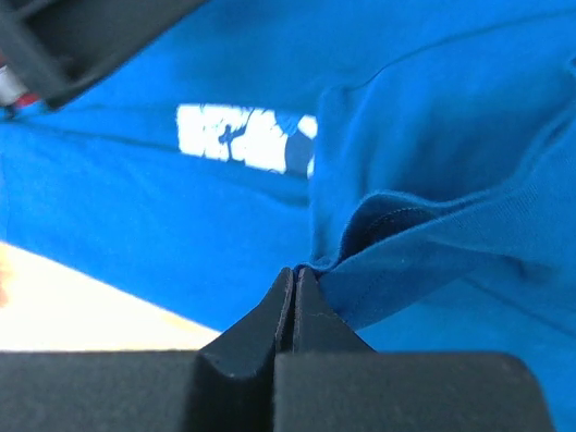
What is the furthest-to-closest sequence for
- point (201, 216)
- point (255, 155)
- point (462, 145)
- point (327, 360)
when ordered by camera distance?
point (201, 216), point (255, 155), point (462, 145), point (327, 360)

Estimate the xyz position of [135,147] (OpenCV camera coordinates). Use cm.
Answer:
(-10.0, -4.5, 28.9)

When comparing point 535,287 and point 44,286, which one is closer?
point 535,287

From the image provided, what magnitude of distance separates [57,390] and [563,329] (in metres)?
0.17

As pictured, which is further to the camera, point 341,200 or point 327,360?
point 341,200

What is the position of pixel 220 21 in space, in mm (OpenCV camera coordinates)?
(-35, -101, 224)

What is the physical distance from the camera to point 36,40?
0.12 m

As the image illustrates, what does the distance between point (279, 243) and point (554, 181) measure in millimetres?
135

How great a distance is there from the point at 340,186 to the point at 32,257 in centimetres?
35.8

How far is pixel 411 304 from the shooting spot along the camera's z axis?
0.557 feet

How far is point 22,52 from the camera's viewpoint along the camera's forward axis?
12.1 centimetres

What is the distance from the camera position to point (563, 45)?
0.437 feet

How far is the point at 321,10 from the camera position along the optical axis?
0.19 m

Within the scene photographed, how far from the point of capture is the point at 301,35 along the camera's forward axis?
0.651 feet

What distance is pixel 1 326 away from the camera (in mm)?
509

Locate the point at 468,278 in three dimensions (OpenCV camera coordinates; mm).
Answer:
(73, 25, 168)

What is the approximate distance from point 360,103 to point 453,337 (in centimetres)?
10.9

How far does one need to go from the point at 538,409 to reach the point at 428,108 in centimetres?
14.7

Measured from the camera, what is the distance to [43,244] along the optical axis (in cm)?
39.8

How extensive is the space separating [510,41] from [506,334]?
0.11 m

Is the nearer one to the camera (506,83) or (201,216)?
(506,83)

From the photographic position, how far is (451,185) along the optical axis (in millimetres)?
164

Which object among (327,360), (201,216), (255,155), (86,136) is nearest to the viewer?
(327,360)
